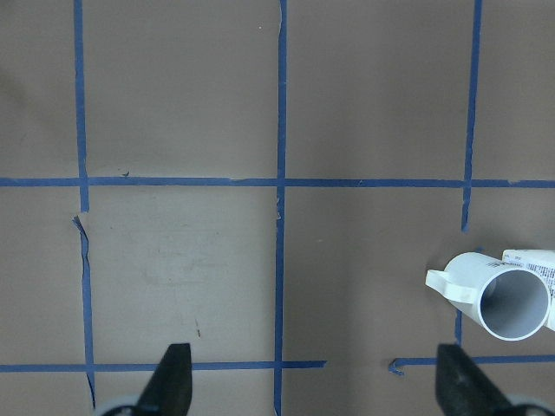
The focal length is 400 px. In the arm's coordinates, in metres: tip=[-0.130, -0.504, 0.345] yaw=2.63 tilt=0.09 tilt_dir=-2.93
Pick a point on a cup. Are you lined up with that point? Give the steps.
Cup: pixel (512, 304)
Spot straight below the gripper: (273, 240)
Offset right in the image ≈ 0.287 m
Offset up in the image ≈ -0.082 m
Image right, in the arm's axes = (cos(yaw), sin(yaw)) = (cos(2.63), sin(2.63)) = (-0.872, 0.490)
Image up, in the arm's axes = (-sin(yaw), cos(yaw)) = (-0.490, -0.872)
Move = offset right · image right + offset up · image up = 0.287 · (-0.872, 0.490) + (-0.082) · (-0.490, -0.872) = (-0.210, 0.212) m
New position = tip + move = (-0.130, -0.504) + (-0.210, 0.212) = (-0.340, -0.292) m
Length of the move = √((-0.210)² + 0.212²) = 0.298 m
Lined up (within 0.02 m)? 0.298 ≥ 0.02, so no
